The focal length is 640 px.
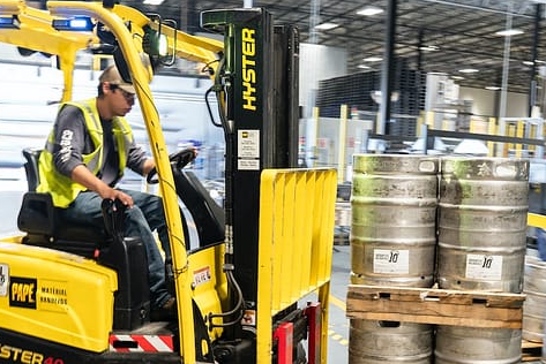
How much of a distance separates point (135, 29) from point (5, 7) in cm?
69

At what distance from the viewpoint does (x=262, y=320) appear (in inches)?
134

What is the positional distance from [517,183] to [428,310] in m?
0.84

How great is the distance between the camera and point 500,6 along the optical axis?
63.9 feet

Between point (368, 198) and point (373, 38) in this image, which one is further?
point (373, 38)

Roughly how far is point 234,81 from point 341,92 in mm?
11525

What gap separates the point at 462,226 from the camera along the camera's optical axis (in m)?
3.46

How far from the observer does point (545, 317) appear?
574 cm

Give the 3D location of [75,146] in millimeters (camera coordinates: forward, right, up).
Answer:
(3790, -1139, 199)

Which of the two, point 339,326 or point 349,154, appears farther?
point 349,154

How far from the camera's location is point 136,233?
3851 mm

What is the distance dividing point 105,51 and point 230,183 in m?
1.07

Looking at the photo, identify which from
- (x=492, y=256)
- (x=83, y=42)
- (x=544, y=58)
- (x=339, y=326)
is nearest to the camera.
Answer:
(x=492, y=256)

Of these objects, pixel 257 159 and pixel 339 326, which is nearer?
pixel 257 159

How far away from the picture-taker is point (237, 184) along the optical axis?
3.80 m

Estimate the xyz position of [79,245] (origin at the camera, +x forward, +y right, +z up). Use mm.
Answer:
(3959, -1184, -396)

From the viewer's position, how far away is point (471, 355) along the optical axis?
3369mm

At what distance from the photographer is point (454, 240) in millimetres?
3491

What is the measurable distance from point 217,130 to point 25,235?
1549 cm

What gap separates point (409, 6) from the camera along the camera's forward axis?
70.1 feet

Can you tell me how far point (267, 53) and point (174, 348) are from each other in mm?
1757

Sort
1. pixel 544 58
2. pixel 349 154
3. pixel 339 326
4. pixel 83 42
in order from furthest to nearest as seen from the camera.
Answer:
pixel 544 58, pixel 349 154, pixel 339 326, pixel 83 42

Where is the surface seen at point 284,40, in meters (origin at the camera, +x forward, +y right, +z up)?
(3.93, 0.07, 0.85)
